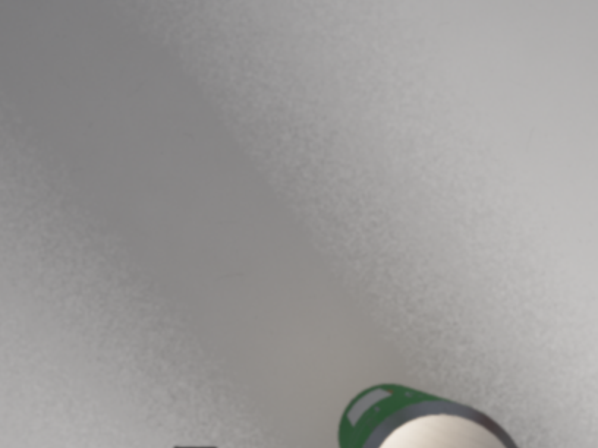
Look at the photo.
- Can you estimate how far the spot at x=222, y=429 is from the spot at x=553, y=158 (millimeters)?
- My estimate is 229 millimeters.
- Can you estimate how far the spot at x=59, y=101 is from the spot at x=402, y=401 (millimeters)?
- My estimate is 264 millimeters.
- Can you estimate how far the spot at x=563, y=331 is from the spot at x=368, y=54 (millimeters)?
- My estimate is 183 millimeters.
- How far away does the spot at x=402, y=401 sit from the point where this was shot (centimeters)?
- The depth is 19.8 centimeters.
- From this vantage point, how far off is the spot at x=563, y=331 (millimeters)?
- 314 millimeters from the camera.
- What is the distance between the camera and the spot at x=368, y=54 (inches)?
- It's roughly 13.8 inches from the lens.
